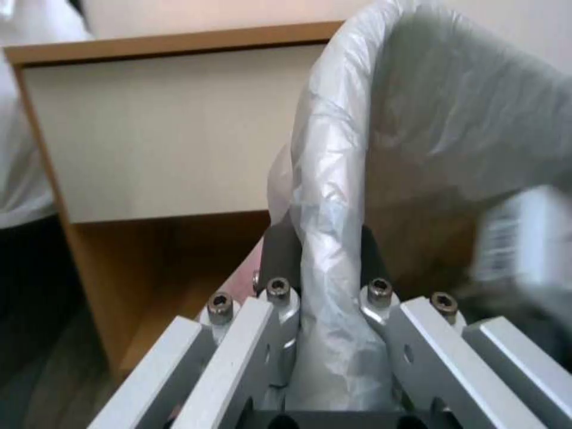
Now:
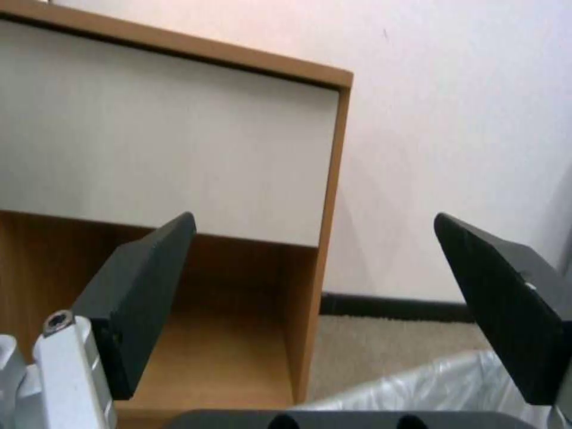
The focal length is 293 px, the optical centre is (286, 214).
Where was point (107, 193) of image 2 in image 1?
[151, 189]
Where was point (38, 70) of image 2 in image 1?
[81, 101]
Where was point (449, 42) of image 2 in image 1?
out of view
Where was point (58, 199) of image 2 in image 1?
[116, 201]
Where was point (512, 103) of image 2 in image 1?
out of view
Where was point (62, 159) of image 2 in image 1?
[113, 168]
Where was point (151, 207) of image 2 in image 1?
[188, 193]
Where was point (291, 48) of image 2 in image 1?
out of view
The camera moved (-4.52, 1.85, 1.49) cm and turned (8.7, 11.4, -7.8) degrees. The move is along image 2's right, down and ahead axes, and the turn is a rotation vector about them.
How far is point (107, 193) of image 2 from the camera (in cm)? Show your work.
In image 1: (151, 189)
Lens distortion: small
Corrected for the turn = (151, 189) rotated by (-8.7, -11.4, 7.8) degrees = (76, 209)
Disparity in x = 76 − 107 = -31 px
Pixels from centre = 76 − 286 = -210 px
Depth = (focal length × move right − pixels from centre × move ahead) / disparity = (293 × (-4.52) − (-210) × 1.49) / (-31) = (-1324.36 − (-312.9)) / (-31) = -1011.46 / (-31) = 32.6 cm
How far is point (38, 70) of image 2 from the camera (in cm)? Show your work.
In image 1: (81, 101)
Lens distortion: small, but non-square pixels can throw off triangulation
Depth ≈ 27.4 cm
